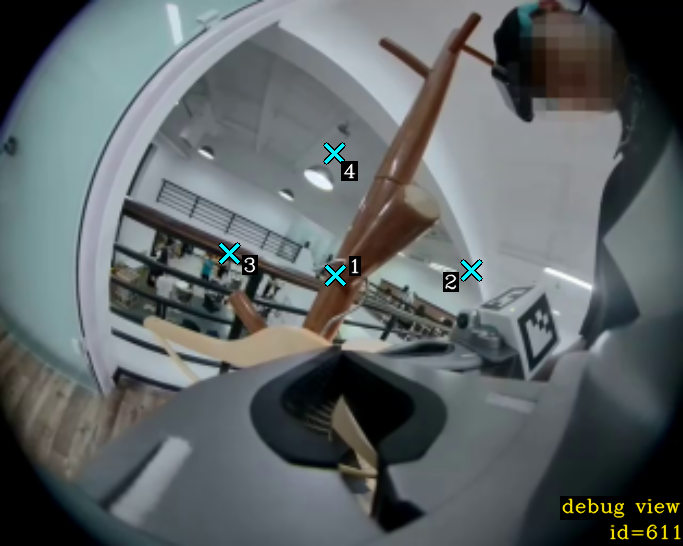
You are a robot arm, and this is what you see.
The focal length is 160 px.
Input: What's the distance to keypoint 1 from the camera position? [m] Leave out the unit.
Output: 0.13
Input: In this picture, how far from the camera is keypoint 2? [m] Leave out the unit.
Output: 2.67
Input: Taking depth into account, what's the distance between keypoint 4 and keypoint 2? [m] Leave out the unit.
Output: 4.10
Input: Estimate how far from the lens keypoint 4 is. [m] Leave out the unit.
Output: 3.49
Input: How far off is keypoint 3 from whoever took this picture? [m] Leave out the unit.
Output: 0.70
